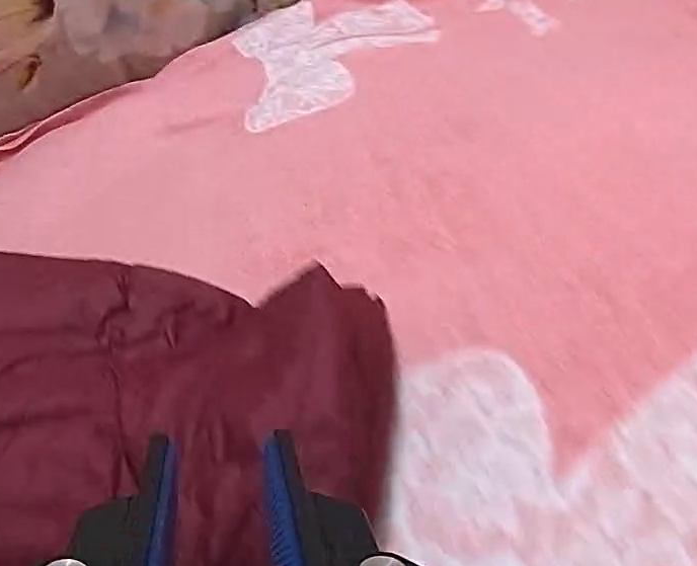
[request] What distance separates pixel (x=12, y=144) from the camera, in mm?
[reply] 701
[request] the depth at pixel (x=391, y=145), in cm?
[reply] 44.0
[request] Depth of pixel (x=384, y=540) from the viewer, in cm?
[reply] 21.8
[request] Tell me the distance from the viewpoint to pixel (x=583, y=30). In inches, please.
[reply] 19.1
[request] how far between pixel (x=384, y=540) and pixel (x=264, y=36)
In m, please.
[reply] 0.603
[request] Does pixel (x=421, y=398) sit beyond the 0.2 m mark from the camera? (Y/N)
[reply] Y
